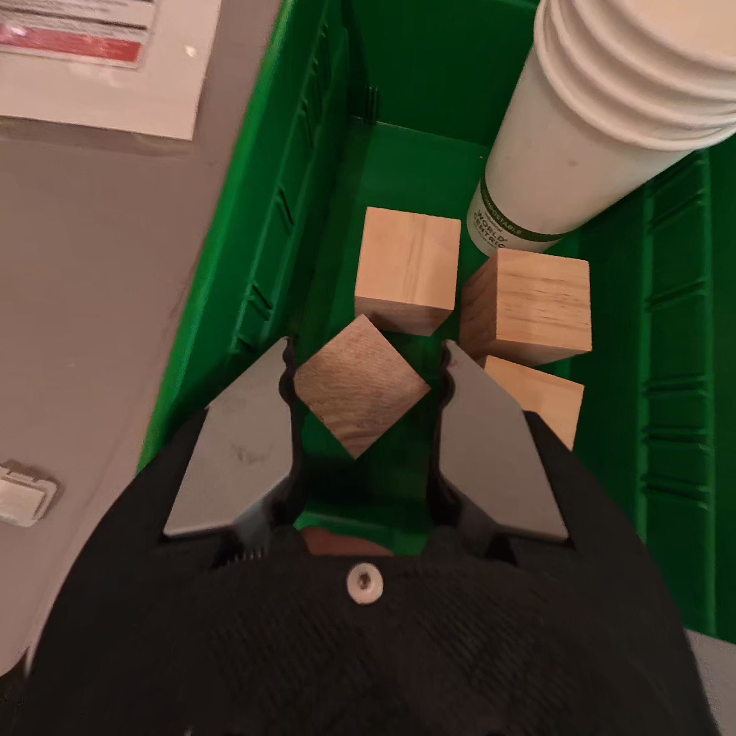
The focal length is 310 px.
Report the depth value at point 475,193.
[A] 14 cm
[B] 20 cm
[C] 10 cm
[B]
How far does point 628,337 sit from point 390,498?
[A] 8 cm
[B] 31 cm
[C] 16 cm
[C]
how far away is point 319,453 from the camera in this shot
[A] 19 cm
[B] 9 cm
[A]
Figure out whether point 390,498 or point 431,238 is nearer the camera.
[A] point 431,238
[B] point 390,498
[A]
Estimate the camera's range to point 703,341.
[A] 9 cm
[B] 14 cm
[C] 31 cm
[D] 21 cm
[B]
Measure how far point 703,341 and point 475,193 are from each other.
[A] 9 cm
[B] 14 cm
[B]
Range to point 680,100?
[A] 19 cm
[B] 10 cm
[B]
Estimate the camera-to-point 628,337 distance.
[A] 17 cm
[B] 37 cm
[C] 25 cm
[A]
